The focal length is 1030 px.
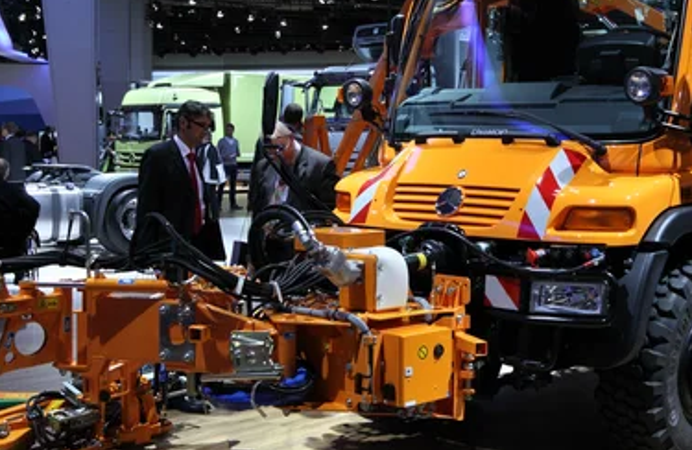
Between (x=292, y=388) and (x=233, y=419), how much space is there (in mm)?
1780

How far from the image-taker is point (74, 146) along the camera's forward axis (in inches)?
601

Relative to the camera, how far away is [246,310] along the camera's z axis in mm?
4129

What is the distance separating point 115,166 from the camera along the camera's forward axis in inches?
731

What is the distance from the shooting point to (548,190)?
4158mm

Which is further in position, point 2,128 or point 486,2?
point 2,128

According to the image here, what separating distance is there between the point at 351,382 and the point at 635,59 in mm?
1890

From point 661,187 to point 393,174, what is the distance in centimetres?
121

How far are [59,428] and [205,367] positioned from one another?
3.98 ft

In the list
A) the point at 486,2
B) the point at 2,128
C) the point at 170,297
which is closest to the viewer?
the point at 170,297

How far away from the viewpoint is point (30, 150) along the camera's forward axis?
19.7 meters

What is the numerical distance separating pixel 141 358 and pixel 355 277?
91 centimetres

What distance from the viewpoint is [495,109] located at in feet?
15.1

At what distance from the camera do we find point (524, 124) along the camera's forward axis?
4.46m

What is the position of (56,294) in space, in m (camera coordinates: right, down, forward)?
(-1.13, 0.27, 4.14)

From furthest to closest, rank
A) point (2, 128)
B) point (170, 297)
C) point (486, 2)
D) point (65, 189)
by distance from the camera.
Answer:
point (2, 128)
point (65, 189)
point (486, 2)
point (170, 297)

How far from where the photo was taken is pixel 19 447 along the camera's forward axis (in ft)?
16.0

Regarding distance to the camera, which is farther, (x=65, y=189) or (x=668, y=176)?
(x=65, y=189)

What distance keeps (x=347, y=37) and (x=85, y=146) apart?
897 inches

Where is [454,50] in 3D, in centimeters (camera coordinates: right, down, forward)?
(53, -85, 499)

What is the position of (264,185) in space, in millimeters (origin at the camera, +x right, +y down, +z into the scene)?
(-540, -266, 6944)

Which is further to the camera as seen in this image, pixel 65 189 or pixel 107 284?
pixel 65 189

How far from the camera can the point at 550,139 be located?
4345 millimetres
